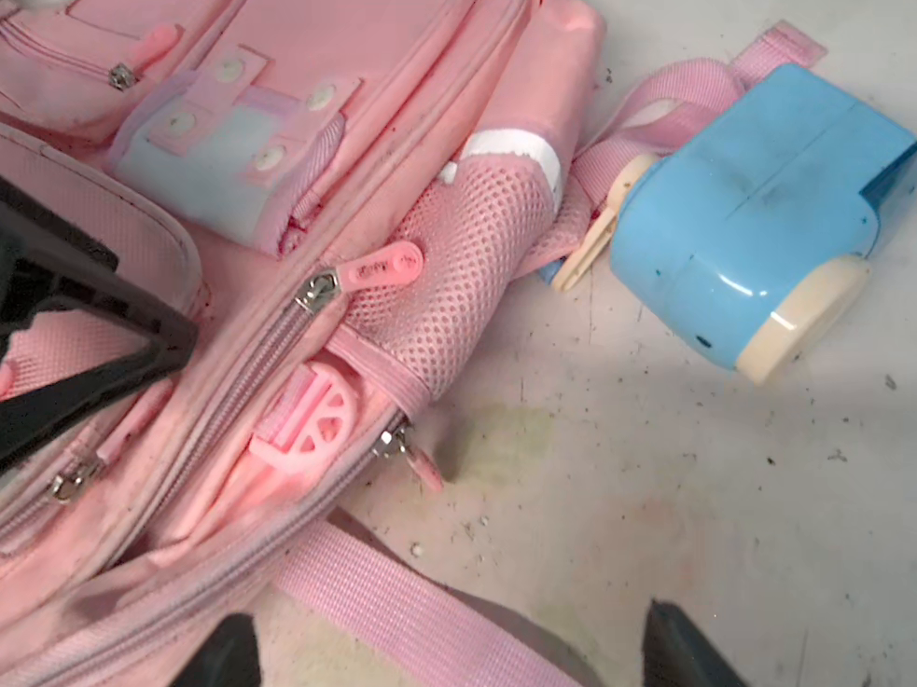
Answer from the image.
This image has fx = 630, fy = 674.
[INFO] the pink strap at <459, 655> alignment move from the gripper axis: Right: 0.008 metres and down: 0.105 metres.
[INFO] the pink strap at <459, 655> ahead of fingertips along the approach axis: 0.069 metres.
